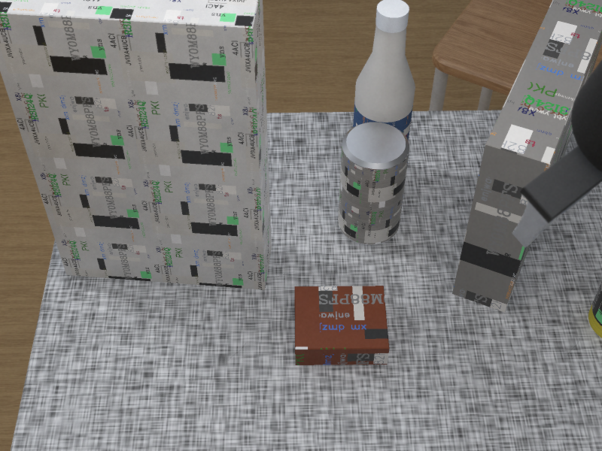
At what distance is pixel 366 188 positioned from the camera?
863mm

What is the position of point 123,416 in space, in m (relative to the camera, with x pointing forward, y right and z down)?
(0.800, -0.161, 0.174)

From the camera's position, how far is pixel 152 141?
0.747 meters

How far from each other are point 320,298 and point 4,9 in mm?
386

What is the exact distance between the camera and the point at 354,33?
8.400ft

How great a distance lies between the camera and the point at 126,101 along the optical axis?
2.346ft

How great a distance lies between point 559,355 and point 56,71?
0.526 meters

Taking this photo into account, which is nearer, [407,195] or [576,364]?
[576,364]

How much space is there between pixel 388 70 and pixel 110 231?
1.015ft

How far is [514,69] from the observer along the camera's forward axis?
173.8 cm

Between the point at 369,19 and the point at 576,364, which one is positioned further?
the point at 369,19

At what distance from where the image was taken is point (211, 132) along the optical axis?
2.405 feet

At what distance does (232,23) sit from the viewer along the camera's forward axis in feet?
2.136

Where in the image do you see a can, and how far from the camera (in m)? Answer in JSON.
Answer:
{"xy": [372, 182], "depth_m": 0.855}

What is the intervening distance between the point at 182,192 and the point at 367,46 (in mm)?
1817

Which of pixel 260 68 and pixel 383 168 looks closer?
pixel 260 68

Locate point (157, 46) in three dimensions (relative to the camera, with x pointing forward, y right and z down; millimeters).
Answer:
(670, -109, -136)

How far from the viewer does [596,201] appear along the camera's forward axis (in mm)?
975
